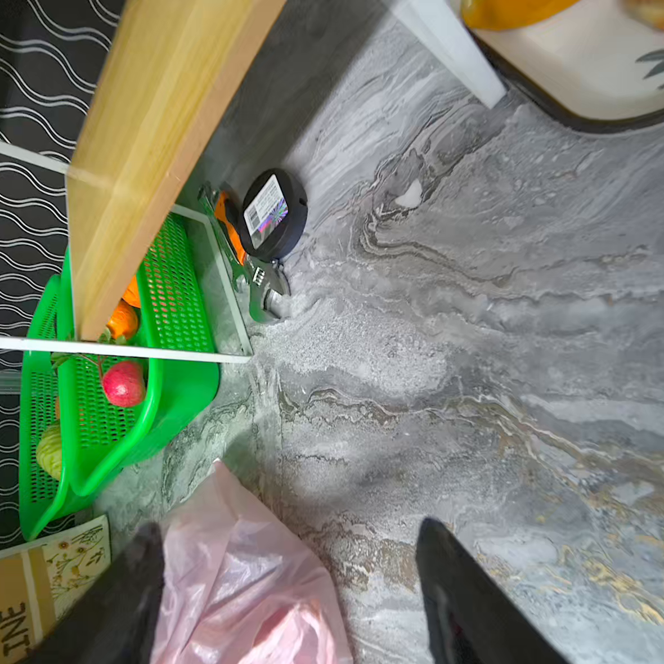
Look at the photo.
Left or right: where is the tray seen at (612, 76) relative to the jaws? My answer: right.
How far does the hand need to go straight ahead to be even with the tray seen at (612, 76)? 16.2 cm in the pointing direction.
